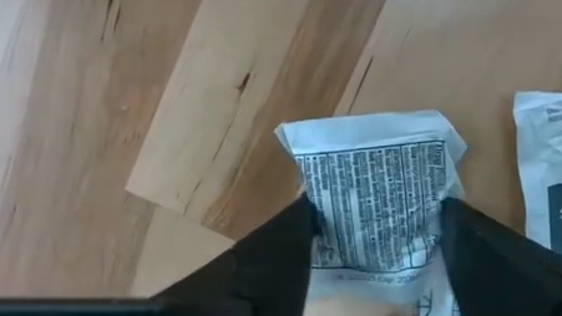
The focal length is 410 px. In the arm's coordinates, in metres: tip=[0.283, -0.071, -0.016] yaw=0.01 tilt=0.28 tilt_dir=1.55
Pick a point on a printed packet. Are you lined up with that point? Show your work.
Printed packet: pixel (310, 181)
Going straight down, the gripper lands at: (376, 223)
Error right in the picture ≈ -0.016 m
Error up in the picture ≈ 0.014 m
Picture right, in the arm's axes = (cos(yaw), sin(yaw)) = (cos(0.01), sin(0.01)) = (1.000, 0.010)
Picture up, in the arm's axes = (-sin(yaw), cos(yaw)) = (-0.010, 1.000)
Move = error right · picture right + error up · picture up = -0.016 · (1.000, 0.010) + 0.014 · (-0.010, 1.000) = (-0.016, 0.014) m
New position = tip + move = (0.283, -0.071) + (-0.016, 0.014) = (0.267, -0.057) m
Distance to move = √((-0.016)² + 0.014²) = 0.021 m
Lined up (within 0.02 m)? 0.021 ≥ 0.02, so no
